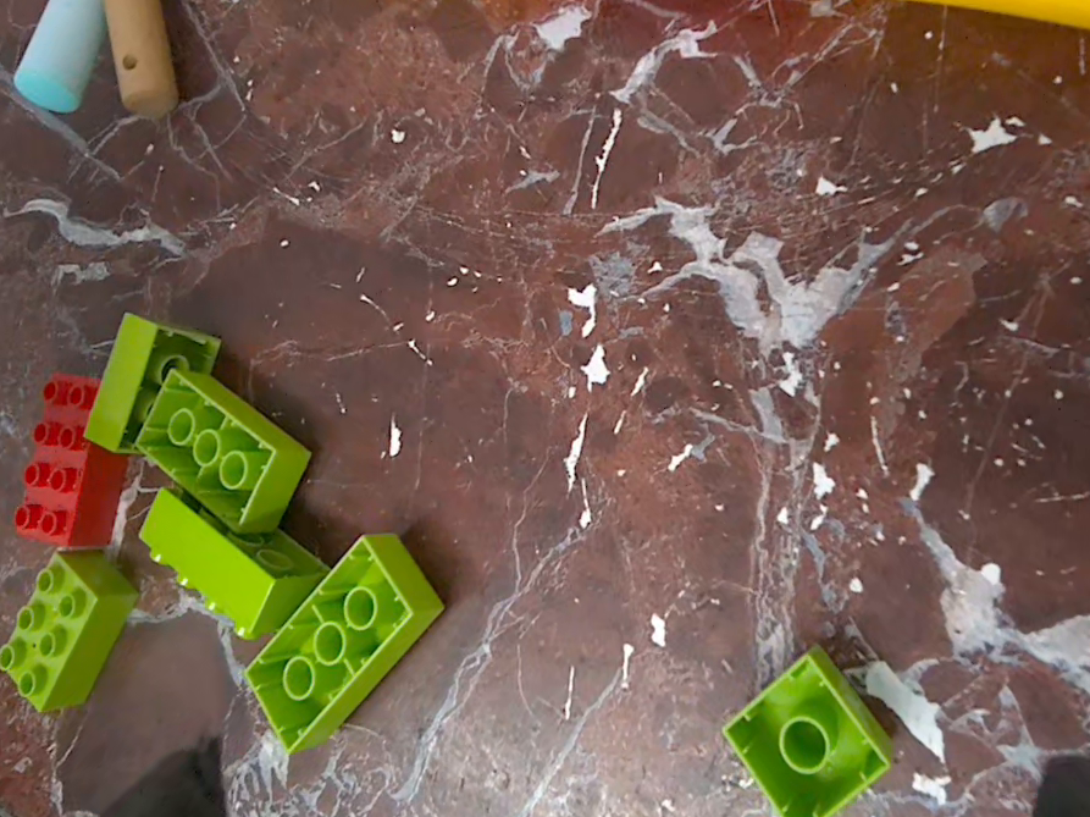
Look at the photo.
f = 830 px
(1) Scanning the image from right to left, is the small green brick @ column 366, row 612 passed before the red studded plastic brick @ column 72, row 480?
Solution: yes
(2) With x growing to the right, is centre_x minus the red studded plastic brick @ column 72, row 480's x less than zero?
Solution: no
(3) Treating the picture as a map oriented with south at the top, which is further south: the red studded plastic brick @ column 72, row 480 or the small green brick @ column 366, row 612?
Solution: the red studded plastic brick
